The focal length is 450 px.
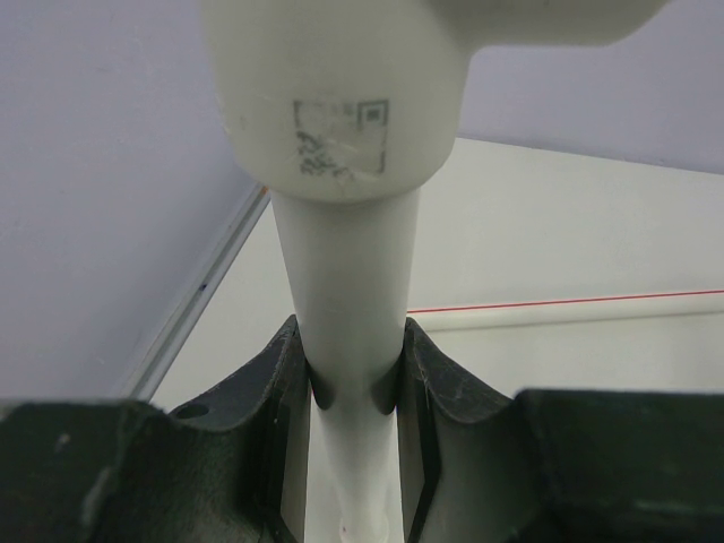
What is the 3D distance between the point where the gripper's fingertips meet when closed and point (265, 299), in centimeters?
34.1

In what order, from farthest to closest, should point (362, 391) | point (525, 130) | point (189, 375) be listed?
1. point (525, 130)
2. point (189, 375)
3. point (362, 391)

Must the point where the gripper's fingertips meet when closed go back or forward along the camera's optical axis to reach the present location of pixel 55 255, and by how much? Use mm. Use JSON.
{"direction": "forward", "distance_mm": 205}

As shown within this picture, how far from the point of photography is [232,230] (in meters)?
0.57

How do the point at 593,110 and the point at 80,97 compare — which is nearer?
the point at 80,97

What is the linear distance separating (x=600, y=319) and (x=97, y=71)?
50.8cm

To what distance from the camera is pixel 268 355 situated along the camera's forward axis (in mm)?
105

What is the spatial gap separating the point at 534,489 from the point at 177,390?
1.405 ft

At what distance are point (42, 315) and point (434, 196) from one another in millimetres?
433

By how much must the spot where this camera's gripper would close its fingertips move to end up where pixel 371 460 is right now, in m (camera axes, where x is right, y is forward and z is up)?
(0.006, 0.004, -0.047)

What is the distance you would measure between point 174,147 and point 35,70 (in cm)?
16.2

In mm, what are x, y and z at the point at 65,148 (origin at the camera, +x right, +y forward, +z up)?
(-233, 343, 98)

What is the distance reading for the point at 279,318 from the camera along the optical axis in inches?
18.07

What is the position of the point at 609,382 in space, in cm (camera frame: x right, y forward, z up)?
(22.4, 40.1, -9.9)

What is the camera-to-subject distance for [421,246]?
1.696 ft

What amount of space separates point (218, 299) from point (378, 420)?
0.38m

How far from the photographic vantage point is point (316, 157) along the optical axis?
0.06m

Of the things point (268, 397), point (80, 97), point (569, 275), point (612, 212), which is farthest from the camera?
point (612, 212)

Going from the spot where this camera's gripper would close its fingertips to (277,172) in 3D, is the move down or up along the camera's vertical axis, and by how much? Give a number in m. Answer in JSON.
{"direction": "up", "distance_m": 0.034}

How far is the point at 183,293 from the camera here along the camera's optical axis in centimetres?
51.5

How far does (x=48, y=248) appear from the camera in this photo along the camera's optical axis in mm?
347

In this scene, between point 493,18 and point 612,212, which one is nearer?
point 493,18

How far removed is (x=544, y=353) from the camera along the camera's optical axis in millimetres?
422

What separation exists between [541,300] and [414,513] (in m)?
0.41

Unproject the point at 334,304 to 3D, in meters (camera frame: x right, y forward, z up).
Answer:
(-0.006, 0.093, -0.006)

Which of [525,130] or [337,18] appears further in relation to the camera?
[525,130]

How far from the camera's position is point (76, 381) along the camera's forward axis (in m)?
0.40
